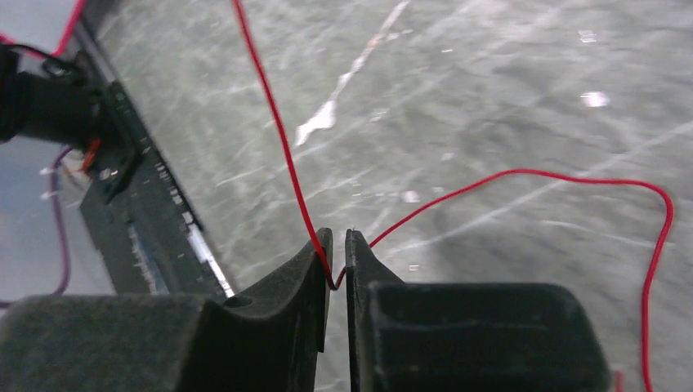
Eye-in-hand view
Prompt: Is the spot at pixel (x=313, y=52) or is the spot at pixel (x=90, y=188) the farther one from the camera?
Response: the spot at pixel (x=90, y=188)

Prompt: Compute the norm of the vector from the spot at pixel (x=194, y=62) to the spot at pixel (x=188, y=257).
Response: ~16.8 cm

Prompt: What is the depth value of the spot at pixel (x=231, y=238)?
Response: ~26.0 cm

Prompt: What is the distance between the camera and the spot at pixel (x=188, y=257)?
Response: ~28.0 cm

